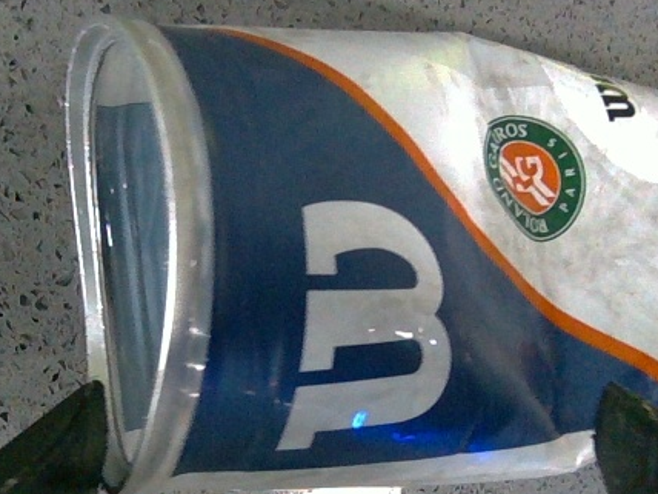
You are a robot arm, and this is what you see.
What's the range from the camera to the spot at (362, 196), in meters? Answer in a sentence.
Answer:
The estimated depth of the spot at (362, 196) from the camera is 0.097 m.
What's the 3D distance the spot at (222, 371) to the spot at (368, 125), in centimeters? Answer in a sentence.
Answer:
The spot at (368, 125) lies at a distance from the spot at (222, 371) of about 4.7 cm.
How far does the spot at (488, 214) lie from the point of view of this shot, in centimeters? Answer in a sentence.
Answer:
The spot at (488, 214) is at a depth of 11.4 cm.
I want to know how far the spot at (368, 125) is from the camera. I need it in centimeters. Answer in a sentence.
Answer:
The camera sees the spot at (368, 125) at a depth of 10.4 cm.
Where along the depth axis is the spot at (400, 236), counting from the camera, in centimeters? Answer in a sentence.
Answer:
The depth of the spot at (400, 236) is 9.9 cm.
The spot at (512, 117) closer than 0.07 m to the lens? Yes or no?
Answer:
no
